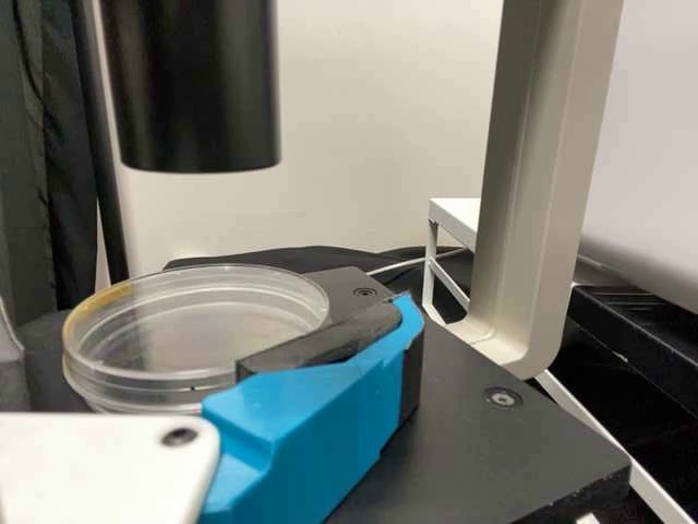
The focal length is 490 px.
(1) Pixel column 538, row 302 is how far from the camera?
Solution: The camera is 21.6cm from pixel column 538, row 302.
(2) Pixel column 591, row 119 is less than 10cm from camera, true? Yes or no?
Solution: no
(3) Estimate the camera's range to pixel column 584, row 56.
Solution: The depth is 17.7cm.
(4) Next, the distance between pixel column 580, row 178 and pixel column 538, row 302.
Solution: Around 5.6cm, point to point.
